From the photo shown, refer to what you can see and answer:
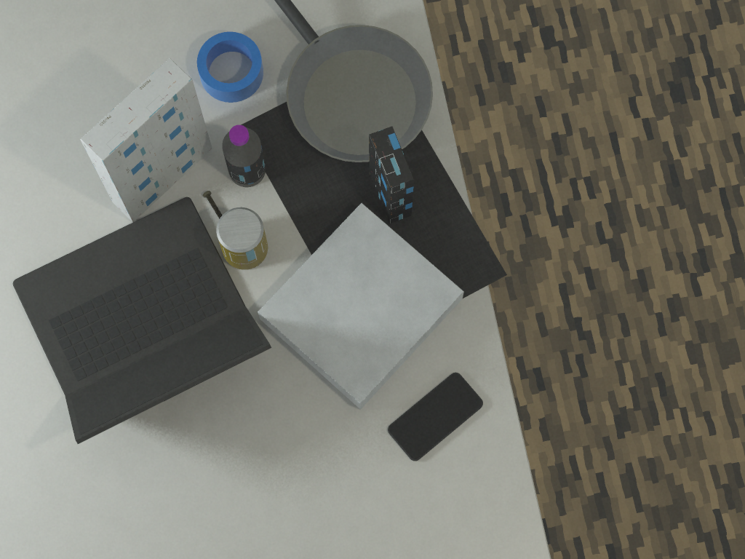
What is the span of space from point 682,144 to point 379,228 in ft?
3.949

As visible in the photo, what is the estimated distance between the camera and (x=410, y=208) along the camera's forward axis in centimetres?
260.8

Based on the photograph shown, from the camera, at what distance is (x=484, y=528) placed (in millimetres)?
2521

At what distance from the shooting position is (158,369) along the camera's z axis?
2.504 m

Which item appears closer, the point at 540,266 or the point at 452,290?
the point at 452,290

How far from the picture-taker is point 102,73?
271.6cm

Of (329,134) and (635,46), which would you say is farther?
(635,46)

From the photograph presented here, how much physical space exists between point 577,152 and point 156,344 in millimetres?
1317

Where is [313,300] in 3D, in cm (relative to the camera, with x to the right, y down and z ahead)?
(-9.3, 3.4, 256.0)

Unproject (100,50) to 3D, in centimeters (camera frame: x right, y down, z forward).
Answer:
(-45.7, -38.4, 272.7)

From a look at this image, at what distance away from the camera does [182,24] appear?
273.9cm

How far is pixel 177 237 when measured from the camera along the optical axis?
263.0 centimetres

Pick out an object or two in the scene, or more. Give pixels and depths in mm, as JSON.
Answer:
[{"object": "pan", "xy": [355, 87], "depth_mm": 2703}]

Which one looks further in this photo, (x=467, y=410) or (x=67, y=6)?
(x=67, y=6)

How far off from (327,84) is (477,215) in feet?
2.940

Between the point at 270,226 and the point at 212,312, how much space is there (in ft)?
0.571

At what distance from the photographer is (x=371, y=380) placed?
252.7cm

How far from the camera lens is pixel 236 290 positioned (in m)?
2.608
